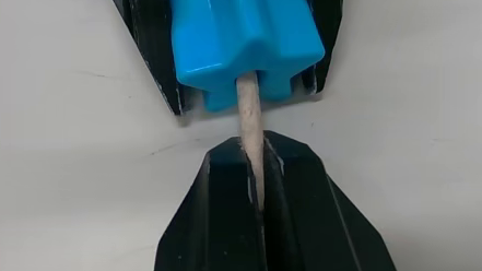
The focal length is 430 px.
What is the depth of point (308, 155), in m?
0.08
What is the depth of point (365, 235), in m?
0.07
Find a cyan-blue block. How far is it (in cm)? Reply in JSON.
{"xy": [241, 12], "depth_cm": 9.3}
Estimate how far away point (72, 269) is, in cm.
9.6
